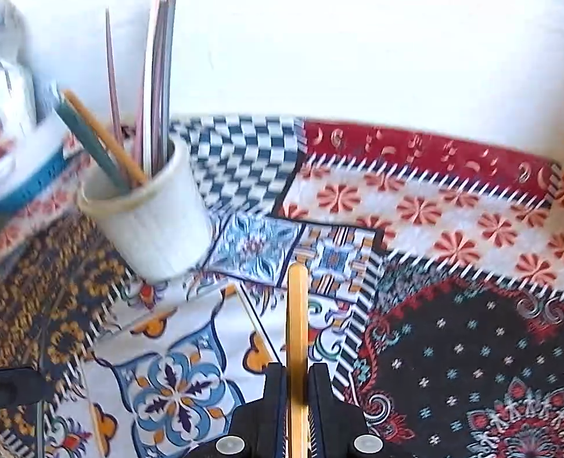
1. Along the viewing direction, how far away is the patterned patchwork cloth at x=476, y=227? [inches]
From the viewpoint of this photo, the patterned patchwork cloth at x=476, y=227 is 10.9 inches away.
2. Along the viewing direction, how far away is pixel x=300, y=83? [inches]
From the viewpoint of this photo, pixel x=300, y=83 is 12.7 inches away.
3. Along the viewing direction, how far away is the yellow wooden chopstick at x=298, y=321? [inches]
From the viewpoint of this photo, the yellow wooden chopstick at x=298, y=321 is 4.1 inches away.
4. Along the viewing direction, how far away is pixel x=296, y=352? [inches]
From the viewpoint of this photo, pixel x=296, y=352 is 4.2 inches away.
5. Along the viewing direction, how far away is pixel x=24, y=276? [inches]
From the viewpoint of this photo, pixel x=24, y=276 is 12.9 inches away.
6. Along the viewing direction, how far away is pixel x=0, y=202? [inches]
From the viewpoint of this photo, pixel x=0, y=202 is 14.1 inches away.
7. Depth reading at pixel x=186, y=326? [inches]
The camera is separated from pixel x=186, y=326 by 10.0 inches.
